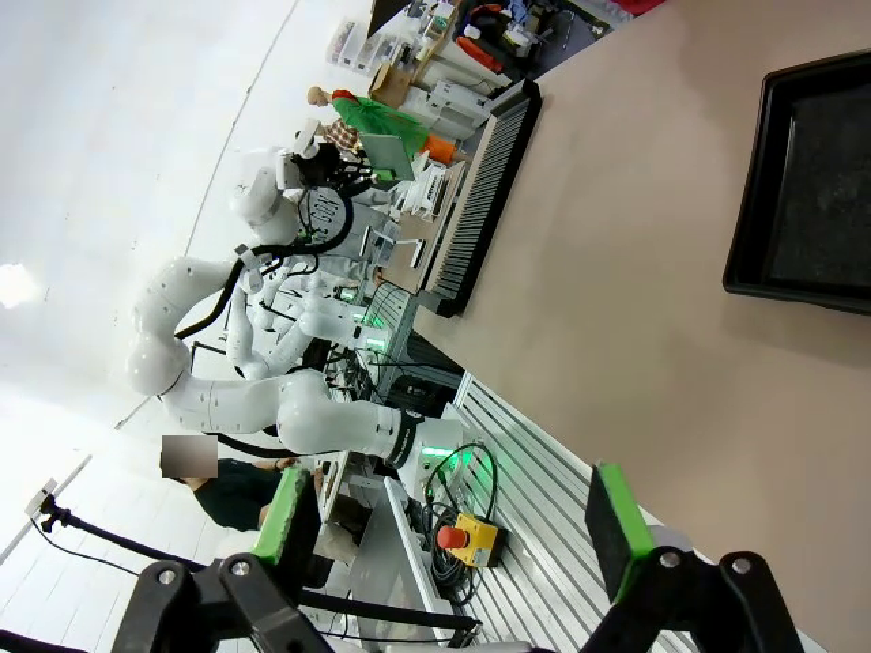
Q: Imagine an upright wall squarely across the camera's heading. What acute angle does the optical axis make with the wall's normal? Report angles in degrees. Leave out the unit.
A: 16
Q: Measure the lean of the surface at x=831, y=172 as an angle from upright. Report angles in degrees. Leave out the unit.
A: 88
